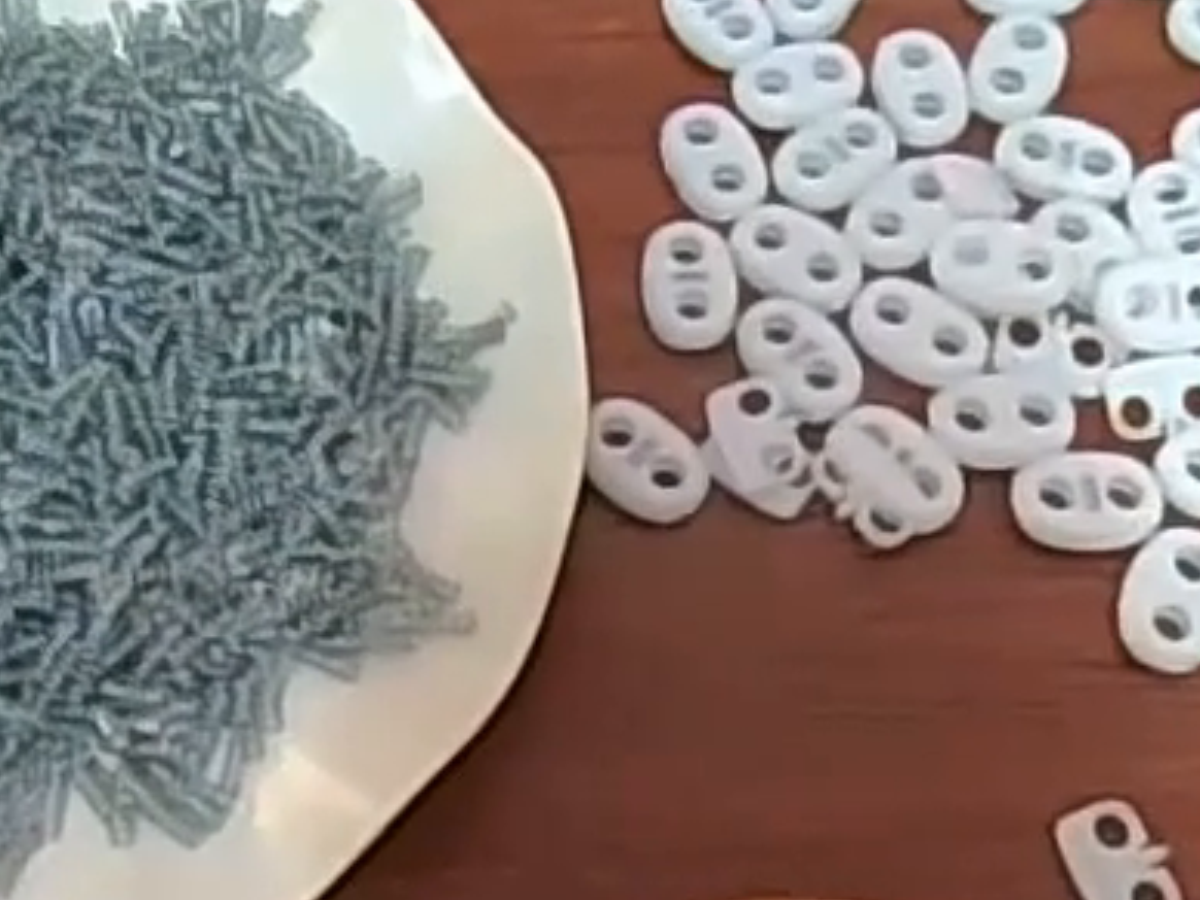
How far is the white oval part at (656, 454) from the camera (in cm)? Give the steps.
Endpoints: (648, 404), (648, 524)
Actual size ≈ 1.9 cm
Apparent size = 524 − 404 = 120 px
Focal length ≈ 1990 px
Depth = focal length × actual size ÷ apparent size = 1990 × 1.9 ÷ 120 = 31.5 cm
